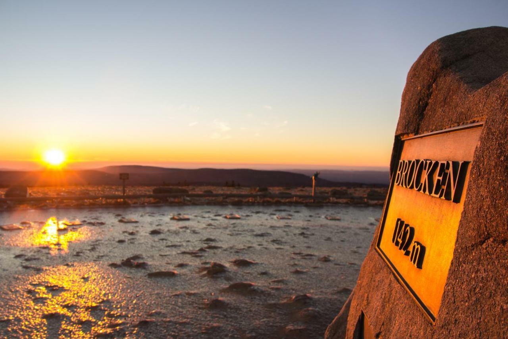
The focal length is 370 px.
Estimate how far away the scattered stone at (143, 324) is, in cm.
400.4
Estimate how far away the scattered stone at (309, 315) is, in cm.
430.9
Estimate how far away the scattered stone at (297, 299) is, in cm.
472.3
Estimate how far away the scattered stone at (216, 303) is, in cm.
454.7
